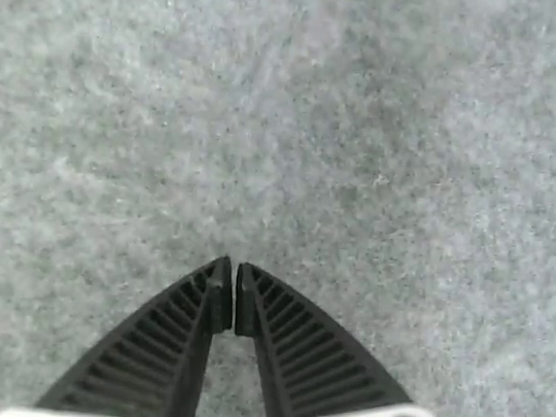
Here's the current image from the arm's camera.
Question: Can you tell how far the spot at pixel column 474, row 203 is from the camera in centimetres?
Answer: 15.3 cm

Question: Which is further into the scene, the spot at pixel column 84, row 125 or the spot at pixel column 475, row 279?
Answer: The spot at pixel column 475, row 279

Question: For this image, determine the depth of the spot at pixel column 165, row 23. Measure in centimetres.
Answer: 13.2 cm

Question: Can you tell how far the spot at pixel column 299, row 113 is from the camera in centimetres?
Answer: 14.0 cm

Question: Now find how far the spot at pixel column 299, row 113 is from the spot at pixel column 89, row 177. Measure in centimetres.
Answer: 6.3 cm

